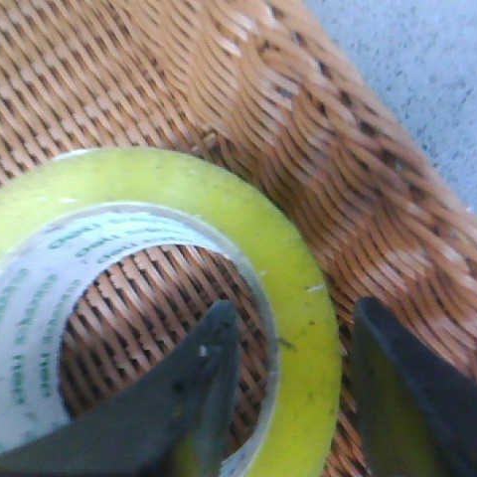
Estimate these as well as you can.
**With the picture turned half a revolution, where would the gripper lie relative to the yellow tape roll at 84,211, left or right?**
Left.

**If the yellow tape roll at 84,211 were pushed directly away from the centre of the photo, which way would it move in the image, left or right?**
Left.

